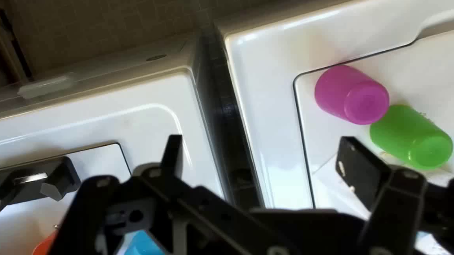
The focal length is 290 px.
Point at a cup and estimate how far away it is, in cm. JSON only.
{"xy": [351, 96], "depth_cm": 35.1}
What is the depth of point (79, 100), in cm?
44.6
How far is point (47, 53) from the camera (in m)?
1.38
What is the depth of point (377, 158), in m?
0.13
